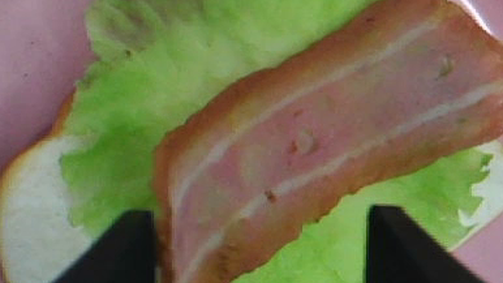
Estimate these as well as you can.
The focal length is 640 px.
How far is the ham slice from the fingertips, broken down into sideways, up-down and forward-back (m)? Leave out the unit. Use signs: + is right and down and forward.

[0.04, -0.01, 0.06]

